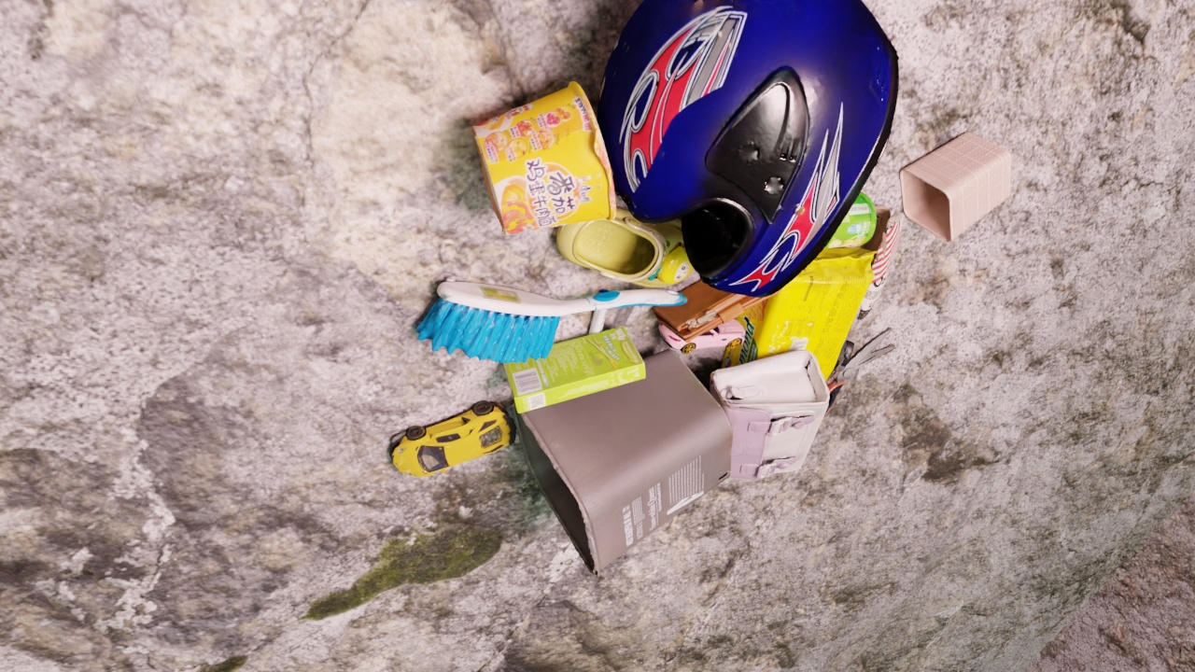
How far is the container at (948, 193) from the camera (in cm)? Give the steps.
Edge pixels: (909, 219), (1003, 147)
Actual size ≈ 15.6 cm
Size in pixels = sqrt((1003 - 909)^2 + (219 - 147)^2) = 118 px
Focal length ≈ 860 px
Distance from the camera = focal length * actual size / size in pixels = 860 * 15.6 / 118 = 113.7 cm
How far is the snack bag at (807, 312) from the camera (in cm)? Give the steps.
Edge pixels: (724, 365), (873, 252)
Actual size ≈ 25.4 cm
Size in pixels = sqrt((873 - 724)^2 + (365 - 252)^2) = 187 px
Distance from the camera = focal length * actual size / size in pixels = 860 * 25.4 / 187 = 116.8 cm
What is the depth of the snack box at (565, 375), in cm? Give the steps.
Edge pixels: (510, 386), (637, 350)
Actual size ≈ 15.7 cm
Size in pixels = sqrt((637 - 510)^2 + (386 - 350)^2) = 132 px
Distance from the camera = focal length * actual size / size in pixels = 860 * 15.7 / 132 = 102.3 cm
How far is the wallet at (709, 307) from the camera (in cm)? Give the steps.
Edge pixels: (685, 341), (762, 297)
Actual size ≈ 10.9 cm
Size in pixels = sqrt((762 - 685)^2 + (341 - 297)^2) = 89 px
Distance from the camera = focal length * actual size / size in pixels = 860 * 10.9 / 89 = 105.3 cm
